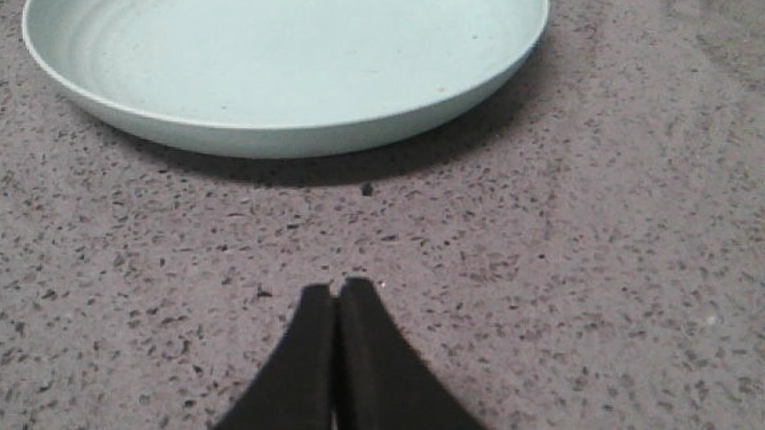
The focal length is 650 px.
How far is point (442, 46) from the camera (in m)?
0.270
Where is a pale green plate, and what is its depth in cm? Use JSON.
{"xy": [285, 27], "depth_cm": 28.2}
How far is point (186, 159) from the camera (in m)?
0.216
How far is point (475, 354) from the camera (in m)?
0.157
